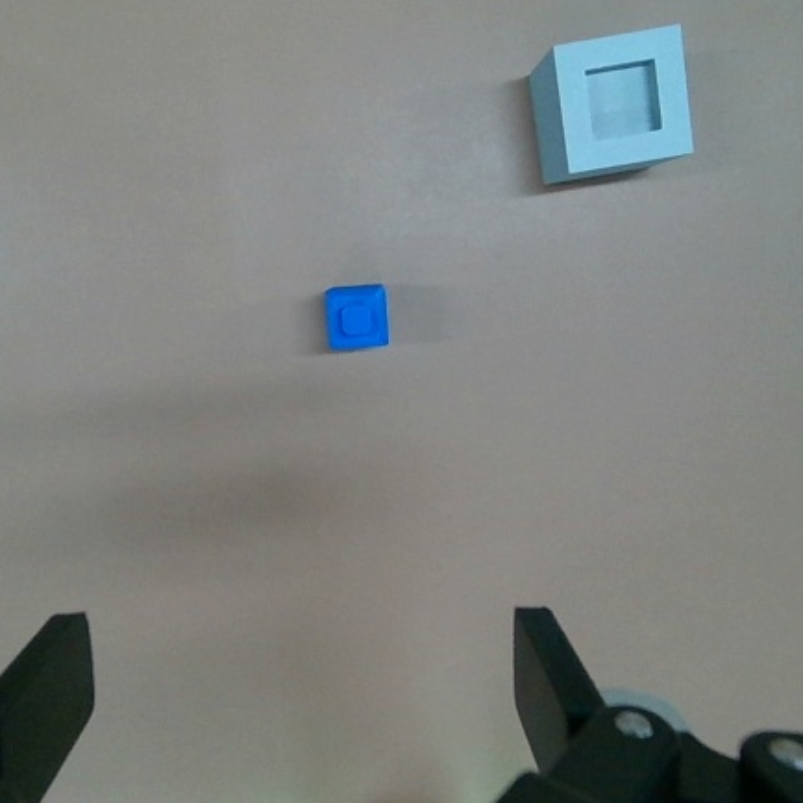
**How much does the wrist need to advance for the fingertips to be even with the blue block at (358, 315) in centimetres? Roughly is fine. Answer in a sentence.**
Moving straight along its axis, the tool tip reaches the level of the blue block at (358, 315) after 39 centimeters.

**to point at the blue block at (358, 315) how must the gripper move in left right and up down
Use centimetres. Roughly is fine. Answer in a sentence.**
To aim the arm at the blue block at (358, 315), jog it 1 centimeter to the right and 4 centimeters up.

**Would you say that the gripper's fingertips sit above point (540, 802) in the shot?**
Yes.

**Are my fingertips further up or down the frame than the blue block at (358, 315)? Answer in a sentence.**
In the frame, the fingertips appear further down.

